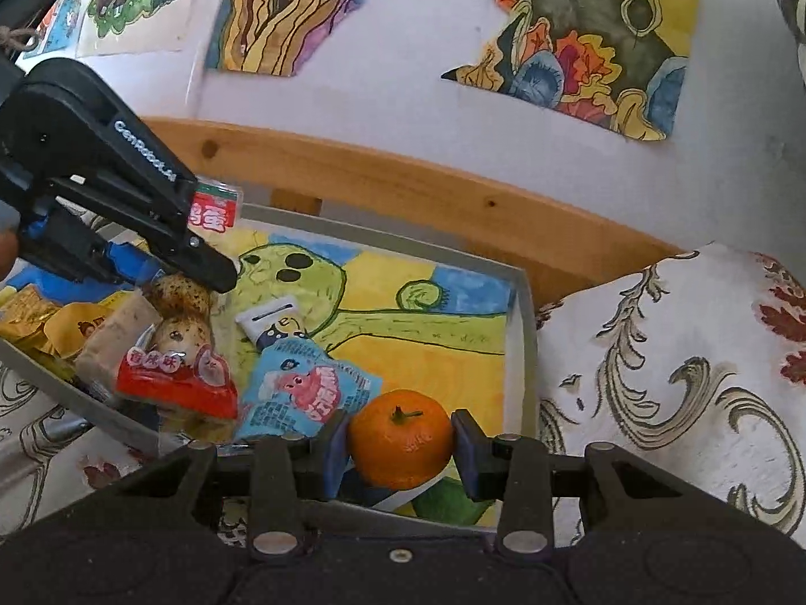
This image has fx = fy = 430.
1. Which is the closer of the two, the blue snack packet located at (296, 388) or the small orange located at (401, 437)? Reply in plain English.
Measured from the camera, the closer of the blue snack packet located at (296, 388) and the small orange located at (401, 437) is the small orange.
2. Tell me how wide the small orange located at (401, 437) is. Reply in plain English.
The physical width of the small orange located at (401, 437) comes out to 3.1 centimeters.
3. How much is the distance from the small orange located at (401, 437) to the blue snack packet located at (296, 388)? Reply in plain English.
The Euclidean distance from the small orange located at (401, 437) to the blue snack packet located at (296, 388) measures 8.5 centimeters.
